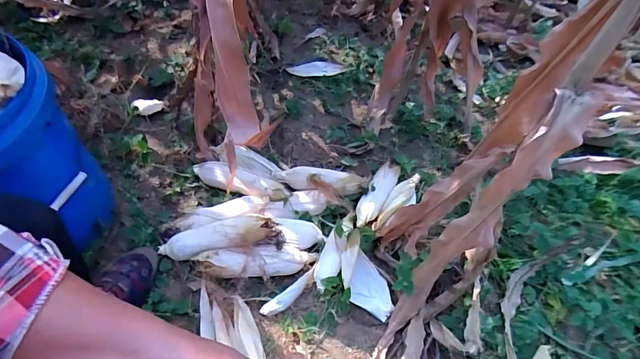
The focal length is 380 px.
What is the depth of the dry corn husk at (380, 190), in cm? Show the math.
Endpoints: (394, 165), (357, 226)
Physical size ≈ 17.7 cm
Size in pixels = √((394 − 357)² + (226 − 165)²) = 71 px
Depth = focal length × physical size / size in pixels = 380 × 17.7 / 71 = 94.7 cm
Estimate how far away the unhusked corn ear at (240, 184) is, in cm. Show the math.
Endpoints: (193, 168), (290, 192)
Physical size ≈ 24.3 cm
Size in pixels = √((290 − 193)² + (192 − 168)²) = 100 px
Depth = focal length × physical size / size in pixels = 380 × 24.3 / 100 = 92.3 cm
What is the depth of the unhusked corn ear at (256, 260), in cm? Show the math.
Endpoints: (192, 260), (318, 257)
Physical size ≈ 26.2 cm
Size in pixels = √((318 − 192)² + (260 − 257)²) = 126 px
Depth = focal length × physical size / size in pixels = 380 × 26.2 / 126 = 79.0 cm
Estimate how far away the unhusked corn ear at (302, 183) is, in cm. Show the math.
Endpoints: (273, 175), (366, 185)
Physical size ≈ 23.1 cm
Size in pixels = √((366 − 273)² + (185 − 175)²) = 94 px
Depth = focal length × physical size / size in pixels = 380 × 23.1 / 94 = 93.4 cm
